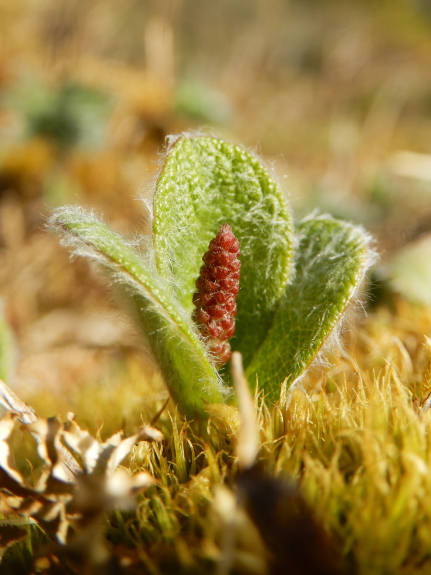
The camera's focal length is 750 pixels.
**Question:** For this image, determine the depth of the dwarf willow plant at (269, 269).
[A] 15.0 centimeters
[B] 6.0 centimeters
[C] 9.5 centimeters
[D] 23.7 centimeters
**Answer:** B

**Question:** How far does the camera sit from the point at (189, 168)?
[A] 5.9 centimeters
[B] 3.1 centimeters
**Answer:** A

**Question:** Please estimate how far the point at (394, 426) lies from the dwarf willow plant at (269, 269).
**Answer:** 1.6 centimeters

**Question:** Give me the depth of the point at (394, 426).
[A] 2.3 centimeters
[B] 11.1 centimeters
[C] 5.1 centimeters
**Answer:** C

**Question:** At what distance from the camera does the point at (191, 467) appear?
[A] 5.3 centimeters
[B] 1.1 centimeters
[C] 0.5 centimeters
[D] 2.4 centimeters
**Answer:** A

